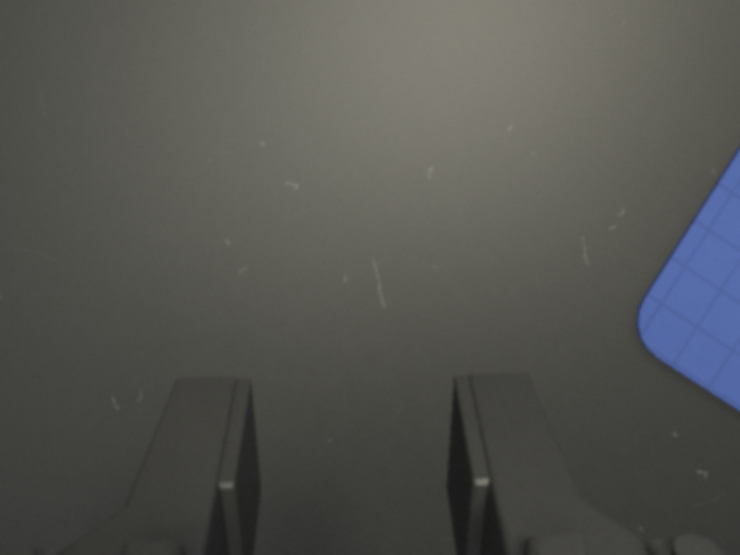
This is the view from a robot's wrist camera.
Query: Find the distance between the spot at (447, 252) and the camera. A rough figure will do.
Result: 266 millimetres
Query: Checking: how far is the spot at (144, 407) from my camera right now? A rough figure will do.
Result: 263 millimetres
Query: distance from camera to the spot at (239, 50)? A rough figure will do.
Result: 259 millimetres
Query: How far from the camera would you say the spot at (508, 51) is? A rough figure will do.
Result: 265 millimetres
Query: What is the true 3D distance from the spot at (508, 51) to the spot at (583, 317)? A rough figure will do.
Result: 90 millimetres
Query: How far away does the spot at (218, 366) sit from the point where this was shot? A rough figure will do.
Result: 264 millimetres
